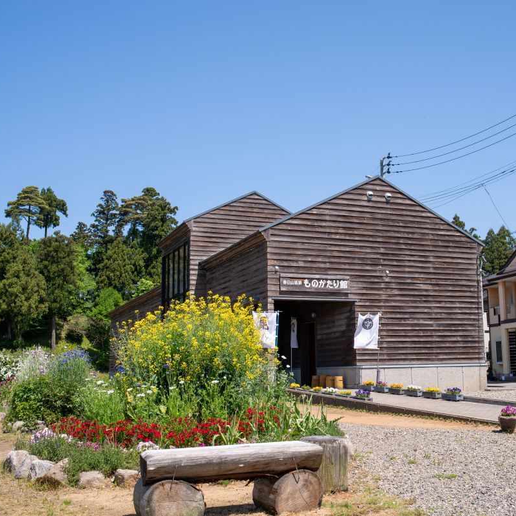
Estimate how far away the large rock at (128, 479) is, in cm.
765.6
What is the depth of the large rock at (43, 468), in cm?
769.1
